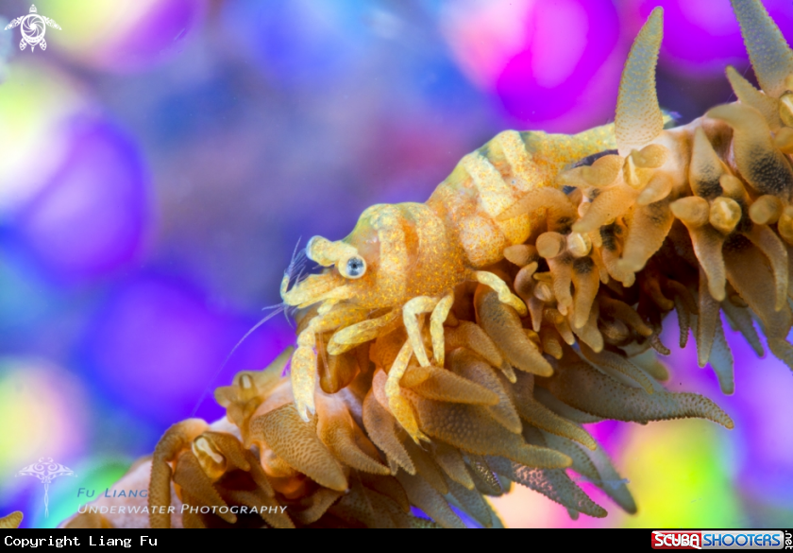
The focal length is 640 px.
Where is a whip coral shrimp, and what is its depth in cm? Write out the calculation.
Position in the image: (429, 256)
Edge pixels: (293, 372), (610, 126)
Size in pixels = √((610 - 293)² + (372 - 126)²) = 401 px
Physical size ≈ 1.5 cm
Depth = focal length · physical size / size in pixels = 640 · 1.5 / 401 = 2.4 cm
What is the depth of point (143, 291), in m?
0.032
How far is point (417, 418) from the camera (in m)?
0.023
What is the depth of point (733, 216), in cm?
2.0
